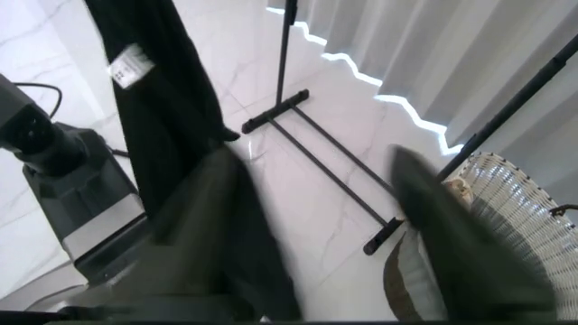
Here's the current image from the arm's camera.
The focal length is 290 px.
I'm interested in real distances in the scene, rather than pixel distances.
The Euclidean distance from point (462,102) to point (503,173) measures 61.0cm.
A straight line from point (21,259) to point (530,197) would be 145.5cm long.
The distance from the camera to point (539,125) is 108.9cm.
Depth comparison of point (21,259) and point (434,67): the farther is point (434,67).
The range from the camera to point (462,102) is 130.0cm.
